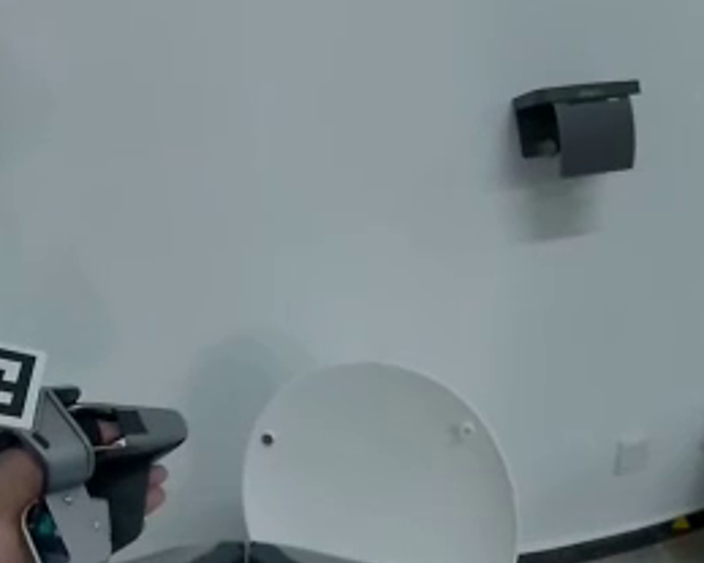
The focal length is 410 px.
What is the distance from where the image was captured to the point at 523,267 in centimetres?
74.0

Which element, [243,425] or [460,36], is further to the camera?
[243,425]

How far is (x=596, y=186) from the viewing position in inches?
27.84

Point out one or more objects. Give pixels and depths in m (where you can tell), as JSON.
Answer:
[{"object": "black paper holder", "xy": [585, 126], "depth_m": 0.589}, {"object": "upright lid", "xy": [387, 461]}]

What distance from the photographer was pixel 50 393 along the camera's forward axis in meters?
0.194

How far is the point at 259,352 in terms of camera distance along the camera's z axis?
77.3 cm

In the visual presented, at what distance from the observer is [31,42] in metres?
0.598

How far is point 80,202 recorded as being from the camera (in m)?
0.686

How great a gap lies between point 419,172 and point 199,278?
43.2 cm

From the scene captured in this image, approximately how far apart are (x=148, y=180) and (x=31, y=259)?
0.337 metres

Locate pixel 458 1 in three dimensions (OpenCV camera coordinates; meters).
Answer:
(0.187, -0.449, 0.630)

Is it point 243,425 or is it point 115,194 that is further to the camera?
point 243,425

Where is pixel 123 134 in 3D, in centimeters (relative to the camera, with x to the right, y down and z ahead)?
(-39.8, -28.2, 66.0)

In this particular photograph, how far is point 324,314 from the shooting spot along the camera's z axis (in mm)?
755

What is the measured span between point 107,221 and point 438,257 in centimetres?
61.7

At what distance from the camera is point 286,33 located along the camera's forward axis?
0.635 meters

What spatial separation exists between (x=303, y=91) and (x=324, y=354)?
1.534 feet
